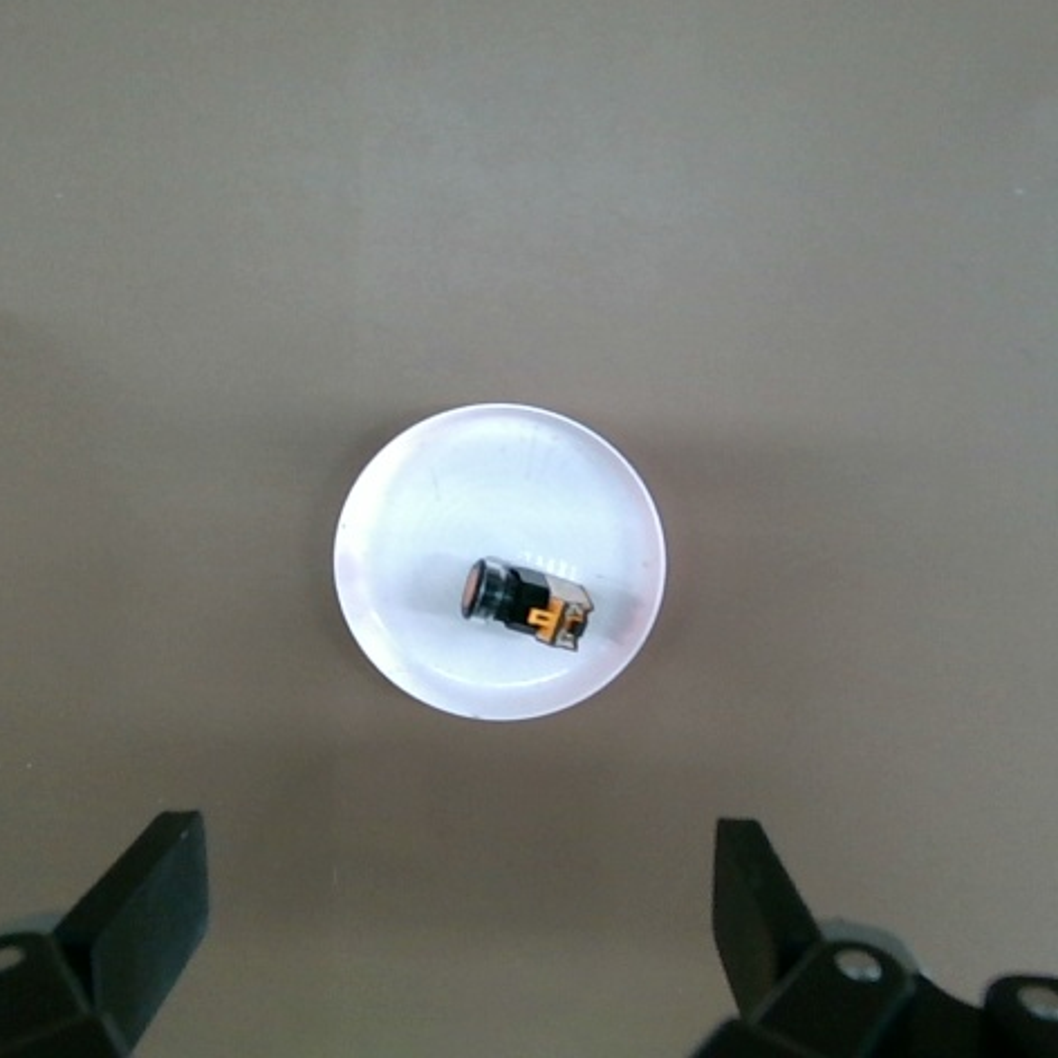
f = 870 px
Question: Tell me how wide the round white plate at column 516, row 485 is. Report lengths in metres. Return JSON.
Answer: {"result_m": 0.187}

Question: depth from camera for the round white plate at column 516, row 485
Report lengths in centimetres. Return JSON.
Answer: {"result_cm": 49.2}

